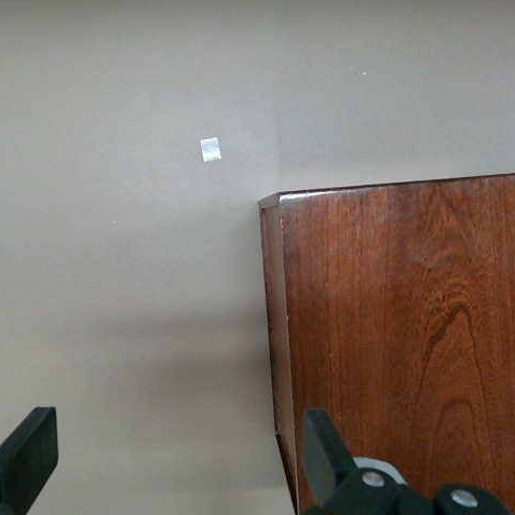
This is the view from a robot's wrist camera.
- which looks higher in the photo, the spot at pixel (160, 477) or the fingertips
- the fingertips
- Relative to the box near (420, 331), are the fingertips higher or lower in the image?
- lower
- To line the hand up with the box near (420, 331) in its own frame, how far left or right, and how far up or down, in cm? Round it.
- right by 20 cm; down by 2 cm
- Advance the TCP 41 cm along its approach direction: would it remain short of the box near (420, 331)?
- no
